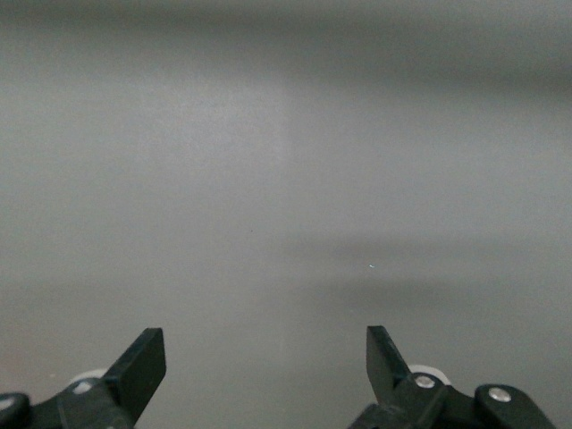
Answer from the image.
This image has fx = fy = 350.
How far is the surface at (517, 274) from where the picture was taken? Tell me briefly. 21.3 inches or so.
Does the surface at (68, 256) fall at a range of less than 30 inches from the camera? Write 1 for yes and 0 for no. 1
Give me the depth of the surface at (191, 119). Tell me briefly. Its depth is about 19.9 inches.
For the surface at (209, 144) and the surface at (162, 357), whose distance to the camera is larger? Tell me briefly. It would be the surface at (209, 144).
